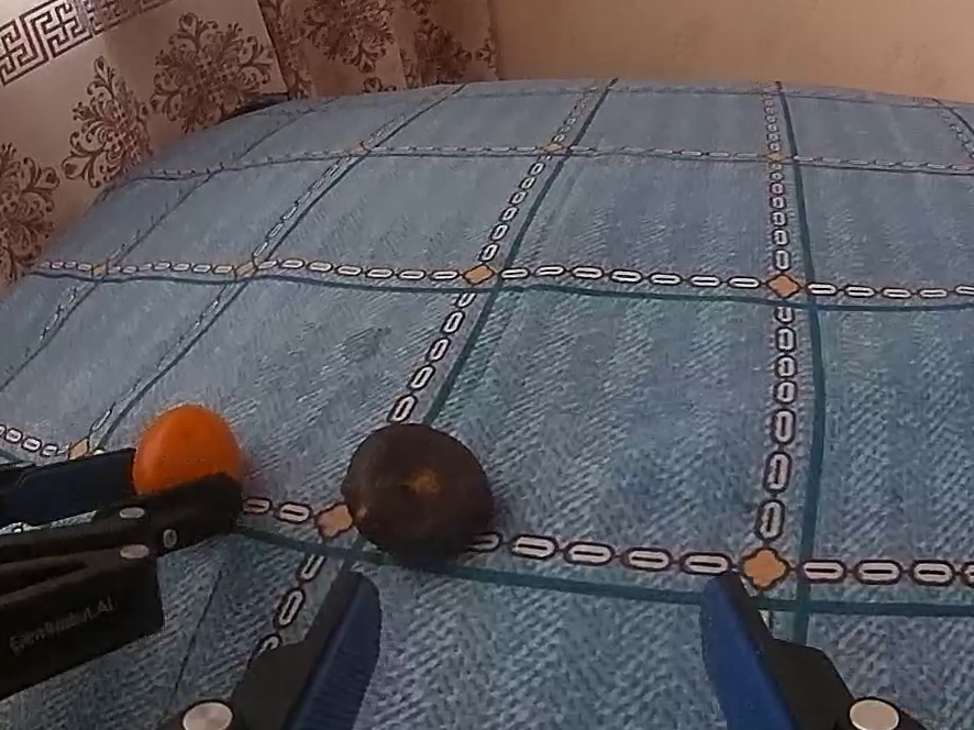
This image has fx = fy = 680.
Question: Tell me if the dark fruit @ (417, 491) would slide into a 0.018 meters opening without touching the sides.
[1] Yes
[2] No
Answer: [2]

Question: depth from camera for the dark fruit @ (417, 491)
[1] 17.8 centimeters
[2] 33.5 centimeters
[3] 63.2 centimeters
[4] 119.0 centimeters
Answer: [1]

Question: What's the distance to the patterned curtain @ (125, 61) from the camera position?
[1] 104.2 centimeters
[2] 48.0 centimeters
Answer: [2]

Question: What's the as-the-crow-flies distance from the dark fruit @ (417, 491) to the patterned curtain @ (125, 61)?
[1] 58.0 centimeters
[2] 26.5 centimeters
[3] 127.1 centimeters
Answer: [1]

